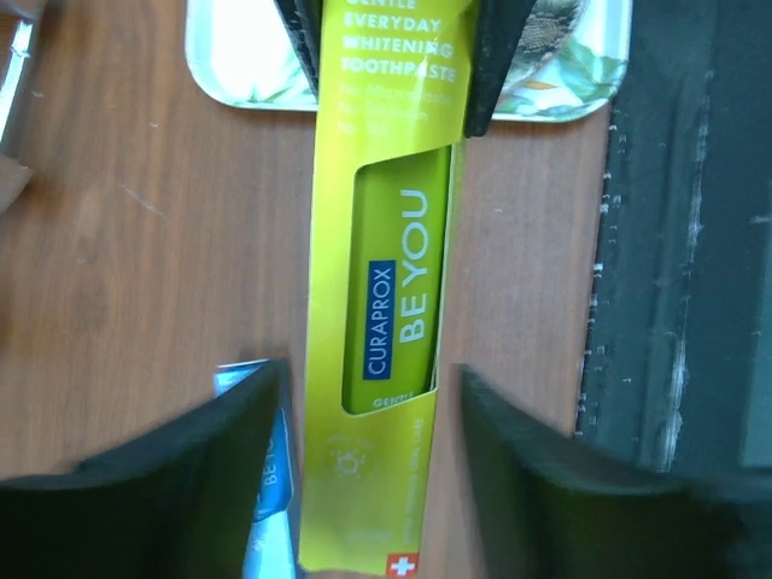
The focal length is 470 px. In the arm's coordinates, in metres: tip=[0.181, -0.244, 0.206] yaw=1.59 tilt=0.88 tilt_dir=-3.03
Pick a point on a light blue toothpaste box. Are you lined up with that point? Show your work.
Light blue toothpaste box: at (272, 548)
Where the gripper would land if lowered vertically: (367, 371)
Error right in the image: about -0.088 m
Error up in the image: about -0.140 m
Image right, in the arm's axes = (cos(yaw), sin(yaw)) = (cos(1.59), sin(1.59)) = (-0.019, 1.000)
Image up, in the arm's axes = (-sin(yaw), cos(yaw)) = (-1.000, -0.019)
Move = error right * image right + error up * image up = -0.088 * (-0.019, 1.000) + (-0.140) * (-1.000, -0.019) = (0.142, -0.085) m
Goal = tip + move = (0.181, -0.244) + (0.142, -0.085) = (0.323, -0.329) m
Length of the move = sqrt(0.142^2 + (-0.085)^2) = 0.165 m
Lined up (within 0.02 m)? 0.165 >= 0.02, so no
